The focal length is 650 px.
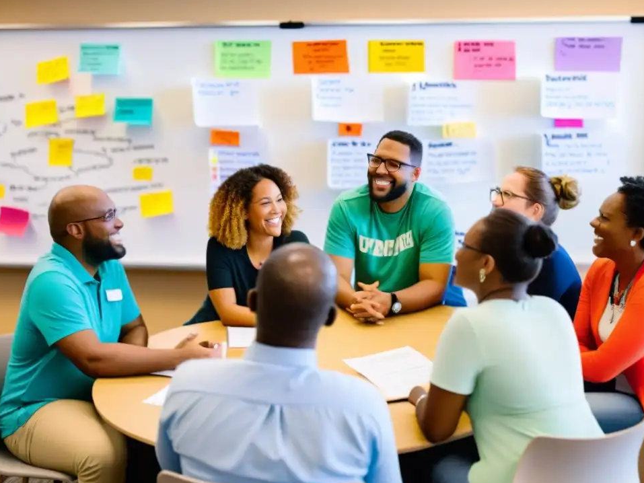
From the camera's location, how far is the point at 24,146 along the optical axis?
3588 mm

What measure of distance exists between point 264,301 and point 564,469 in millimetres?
732

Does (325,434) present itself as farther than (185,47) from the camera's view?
No

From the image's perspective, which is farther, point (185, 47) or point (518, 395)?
point (185, 47)

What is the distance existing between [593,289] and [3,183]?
3102 mm

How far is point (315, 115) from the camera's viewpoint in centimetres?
337

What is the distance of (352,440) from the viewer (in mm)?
1189

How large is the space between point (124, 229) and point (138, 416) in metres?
2.11

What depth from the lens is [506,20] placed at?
10.7 ft

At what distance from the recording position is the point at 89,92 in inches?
138

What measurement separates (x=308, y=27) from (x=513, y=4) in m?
1.05

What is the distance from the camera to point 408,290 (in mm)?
2558

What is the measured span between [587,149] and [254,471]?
2.74 metres

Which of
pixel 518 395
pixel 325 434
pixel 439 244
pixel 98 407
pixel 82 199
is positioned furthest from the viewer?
pixel 439 244

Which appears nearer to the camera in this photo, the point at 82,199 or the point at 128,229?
the point at 82,199

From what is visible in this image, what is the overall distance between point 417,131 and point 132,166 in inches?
61.0

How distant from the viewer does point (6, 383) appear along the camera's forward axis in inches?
78.7

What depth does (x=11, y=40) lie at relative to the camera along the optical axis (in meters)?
3.53

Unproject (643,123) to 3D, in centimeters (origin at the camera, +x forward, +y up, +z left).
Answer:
(328, 60, -162)

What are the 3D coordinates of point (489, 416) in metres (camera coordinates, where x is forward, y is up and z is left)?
(1.50, -0.41, -0.39)

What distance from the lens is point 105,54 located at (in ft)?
11.4

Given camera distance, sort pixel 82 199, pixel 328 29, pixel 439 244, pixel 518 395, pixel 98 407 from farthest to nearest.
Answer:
pixel 328 29, pixel 439 244, pixel 82 199, pixel 98 407, pixel 518 395

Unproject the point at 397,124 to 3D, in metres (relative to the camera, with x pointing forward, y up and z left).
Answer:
(3.39, 0.61, -0.39)
